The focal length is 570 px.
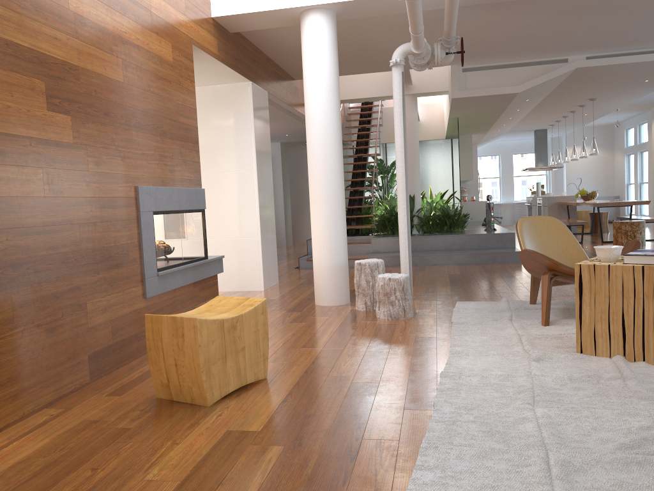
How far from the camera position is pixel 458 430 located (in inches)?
87.9

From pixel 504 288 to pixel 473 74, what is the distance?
3.55 meters

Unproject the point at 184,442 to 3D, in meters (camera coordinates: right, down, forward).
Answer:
(-0.57, 0.79, 2.27)

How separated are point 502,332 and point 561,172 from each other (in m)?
14.5

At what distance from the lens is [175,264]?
4.16 meters

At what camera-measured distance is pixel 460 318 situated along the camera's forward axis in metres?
4.31

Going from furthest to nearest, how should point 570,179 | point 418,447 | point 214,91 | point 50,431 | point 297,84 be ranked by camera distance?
point 570,179 > point 297,84 > point 214,91 > point 50,431 > point 418,447

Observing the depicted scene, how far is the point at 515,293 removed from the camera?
5.26 m

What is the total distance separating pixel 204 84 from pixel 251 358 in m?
4.06

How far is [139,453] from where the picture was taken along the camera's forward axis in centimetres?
218

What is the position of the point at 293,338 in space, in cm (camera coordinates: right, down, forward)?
(-23, 65, 394)

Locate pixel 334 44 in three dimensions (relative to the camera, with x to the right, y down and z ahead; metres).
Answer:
(0.07, -1.78, 5.02)

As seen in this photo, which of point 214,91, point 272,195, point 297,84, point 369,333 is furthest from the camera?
point 297,84

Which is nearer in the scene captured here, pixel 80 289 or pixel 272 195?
pixel 80 289

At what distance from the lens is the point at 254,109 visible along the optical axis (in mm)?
6173

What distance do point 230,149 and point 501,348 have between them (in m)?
3.89

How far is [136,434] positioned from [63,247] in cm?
112

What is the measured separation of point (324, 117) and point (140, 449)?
346 cm

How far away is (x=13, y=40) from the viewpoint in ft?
8.64

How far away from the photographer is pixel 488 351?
3.31 meters

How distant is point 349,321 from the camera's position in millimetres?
4391

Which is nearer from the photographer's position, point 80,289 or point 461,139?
point 80,289

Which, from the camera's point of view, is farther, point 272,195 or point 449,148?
point 449,148
